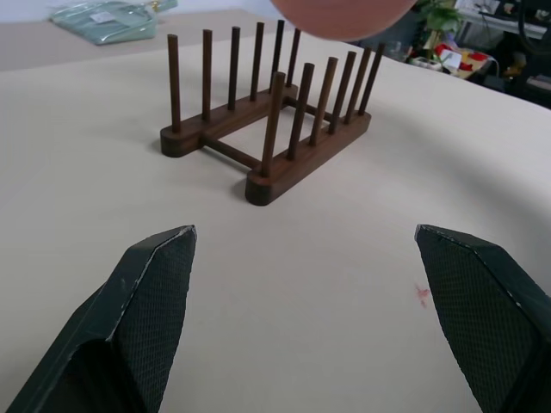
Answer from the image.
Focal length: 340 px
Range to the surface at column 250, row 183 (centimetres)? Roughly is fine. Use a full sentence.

The distance from the camera to the surface at column 250, row 183 is 25 centimetres.

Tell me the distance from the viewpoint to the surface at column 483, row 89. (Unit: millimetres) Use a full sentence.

In camera coordinates, the surface at column 483, row 89 has a depth of 614 millimetres.

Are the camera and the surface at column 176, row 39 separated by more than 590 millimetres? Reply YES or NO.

NO

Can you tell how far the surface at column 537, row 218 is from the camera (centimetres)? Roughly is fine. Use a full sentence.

The depth of the surface at column 537, row 218 is 29 centimetres.

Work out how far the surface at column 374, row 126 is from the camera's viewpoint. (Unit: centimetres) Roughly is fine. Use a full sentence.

Along the camera's viewing axis, the surface at column 374, row 126 is 40 centimetres out.

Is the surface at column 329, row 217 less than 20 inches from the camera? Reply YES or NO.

YES

